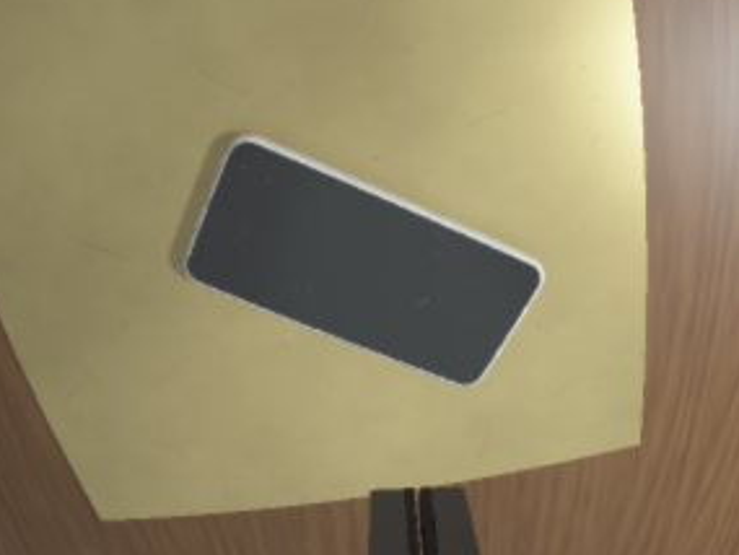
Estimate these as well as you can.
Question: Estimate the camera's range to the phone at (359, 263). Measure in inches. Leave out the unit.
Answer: 11.7

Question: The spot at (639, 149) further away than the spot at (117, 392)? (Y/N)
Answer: N

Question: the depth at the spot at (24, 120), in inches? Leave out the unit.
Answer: 10.7

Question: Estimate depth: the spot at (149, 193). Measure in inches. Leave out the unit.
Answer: 11.3

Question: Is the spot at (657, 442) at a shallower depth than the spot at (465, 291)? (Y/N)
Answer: N

